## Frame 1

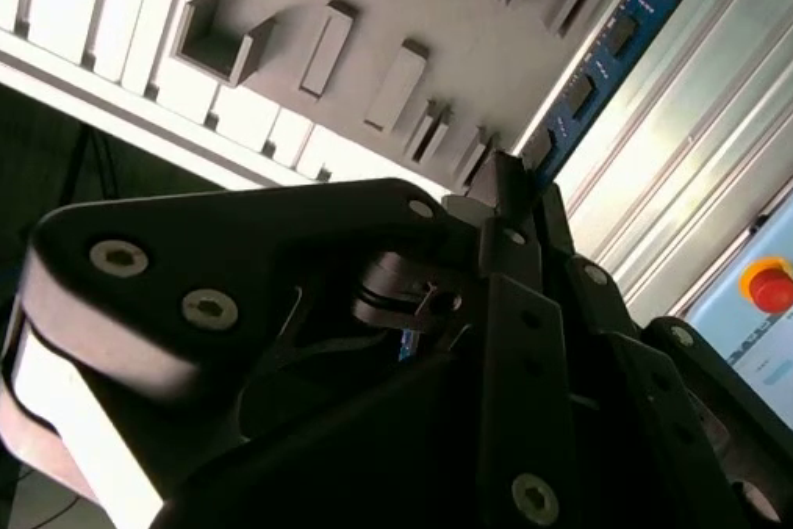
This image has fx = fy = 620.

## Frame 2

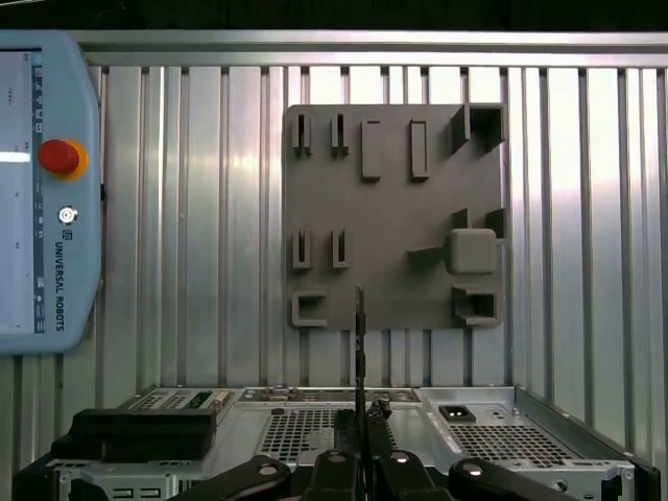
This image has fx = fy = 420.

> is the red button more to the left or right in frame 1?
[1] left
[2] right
[2] right
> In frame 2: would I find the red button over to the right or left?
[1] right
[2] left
[2] left
